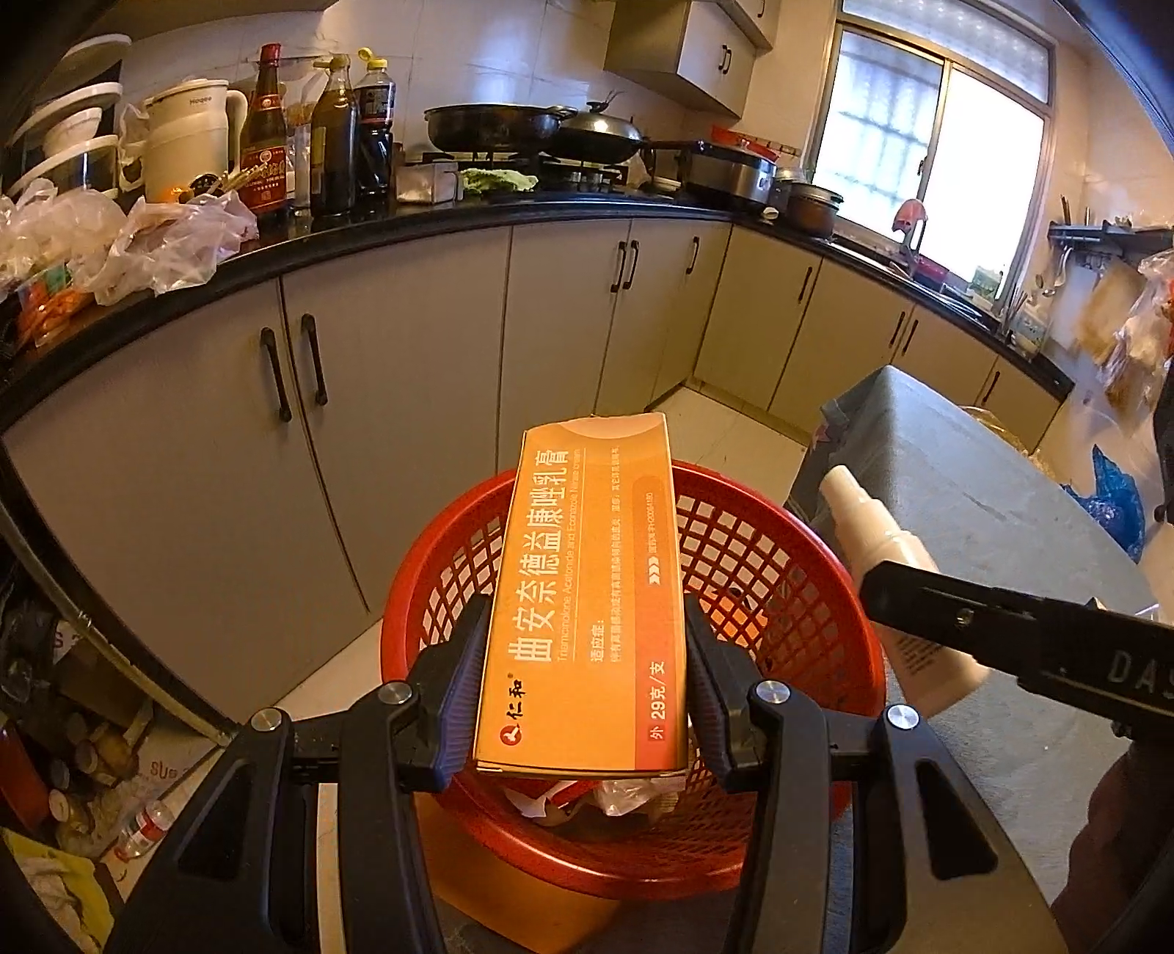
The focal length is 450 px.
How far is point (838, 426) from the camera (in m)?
0.60
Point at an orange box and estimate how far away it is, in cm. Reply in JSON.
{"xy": [585, 660], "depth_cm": 9.4}
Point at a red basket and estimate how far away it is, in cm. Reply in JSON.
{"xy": [772, 591], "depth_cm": 22.2}
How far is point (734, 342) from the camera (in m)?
1.64
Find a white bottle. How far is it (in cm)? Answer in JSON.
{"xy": [935, 677], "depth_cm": 9.1}
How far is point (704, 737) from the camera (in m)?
0.08
